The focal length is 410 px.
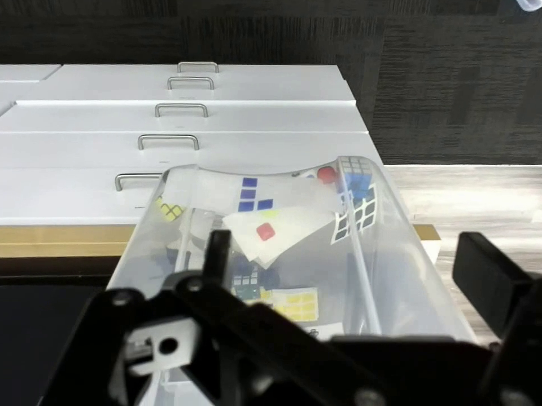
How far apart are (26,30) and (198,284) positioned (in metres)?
1.464

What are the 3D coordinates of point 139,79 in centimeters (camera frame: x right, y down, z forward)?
(-35.0, -32.9, 109.7)

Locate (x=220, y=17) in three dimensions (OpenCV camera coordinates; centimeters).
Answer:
(-15.2, -55.9, 124.8)

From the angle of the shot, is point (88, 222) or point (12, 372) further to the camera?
point (88, 222)

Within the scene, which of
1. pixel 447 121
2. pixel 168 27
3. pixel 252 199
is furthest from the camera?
pixel 447 121

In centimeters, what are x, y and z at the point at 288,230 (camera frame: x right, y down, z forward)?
(1.7, 2.7, 40.2)

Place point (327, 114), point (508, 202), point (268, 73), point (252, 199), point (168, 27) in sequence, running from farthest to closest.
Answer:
point (508, 202)
point (168, 27)
point (268, 73)
point (327, 114)
point (252, 199)

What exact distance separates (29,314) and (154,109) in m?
0.562

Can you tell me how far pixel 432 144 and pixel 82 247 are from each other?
1.294m

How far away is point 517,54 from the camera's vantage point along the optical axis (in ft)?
4.367

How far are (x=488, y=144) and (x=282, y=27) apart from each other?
85.3 cm

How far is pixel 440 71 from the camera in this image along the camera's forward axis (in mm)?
1356

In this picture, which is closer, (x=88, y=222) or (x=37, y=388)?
(x=37, y=388)

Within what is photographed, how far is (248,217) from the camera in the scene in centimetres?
39.9

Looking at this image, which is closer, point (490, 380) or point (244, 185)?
point (490, 380)

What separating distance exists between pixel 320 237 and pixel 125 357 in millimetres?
333

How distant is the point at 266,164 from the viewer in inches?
28.70

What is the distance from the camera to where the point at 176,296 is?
0.362 ft

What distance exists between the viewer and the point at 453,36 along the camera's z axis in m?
1.294

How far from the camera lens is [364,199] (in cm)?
40.1

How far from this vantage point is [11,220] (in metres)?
0.592

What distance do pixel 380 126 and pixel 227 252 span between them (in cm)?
141.1

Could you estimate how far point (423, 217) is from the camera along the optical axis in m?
1.705
